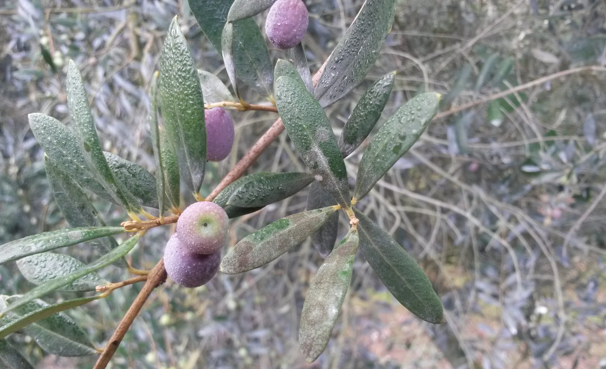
The width across the olive leaf near (183, 106) works out to 0.012 m.
In this image, the depth of the olive leaf near (183, 106) is roughly 0.130 m.
The depth of the purple olive near (189, 264) is 0.148 m.
